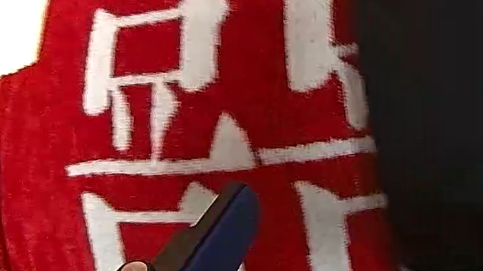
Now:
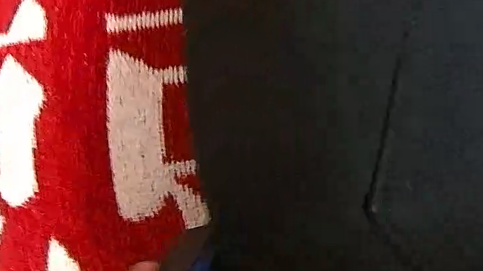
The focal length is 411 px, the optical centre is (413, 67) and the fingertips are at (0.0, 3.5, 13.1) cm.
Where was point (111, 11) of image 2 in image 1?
out of view
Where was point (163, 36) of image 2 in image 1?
out of view
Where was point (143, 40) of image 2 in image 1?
out of view
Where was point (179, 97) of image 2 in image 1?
[344, 0]
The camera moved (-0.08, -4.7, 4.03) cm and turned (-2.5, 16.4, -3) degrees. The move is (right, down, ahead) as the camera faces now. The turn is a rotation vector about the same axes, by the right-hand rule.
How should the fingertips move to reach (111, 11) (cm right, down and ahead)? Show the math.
Same point in image 1: out of view, so can't triangulate
Estimated depth ≈ 11.1 cm
Right of the camera ≈ -10.2 cm
Down from the camera ≈ -1.9 cm
Offset = (right, down, depth) - fingertips = (-10.2, -1.9, 11.1) - (0.0, 3.5, 13.1) = (-10.2, -5.4, -2.0) cm
Would closing now pinch that exact spot? no
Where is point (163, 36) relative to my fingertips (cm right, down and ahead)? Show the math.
Same point in image 1: out of view, so can't triangulate
Estimated depth ≈ 11.6 cm
Right of the camera ≈ -8.2 cm
Down from the camera ≈ -1.0 cm
Offset = (right, down, depth) - fingertips = (-8.2, -1.0, 11.6) - (0.0, 3.5, 13.1) = (-8.2, -4.5, -1.5) cm
Would closing now pinch that exact spot? no
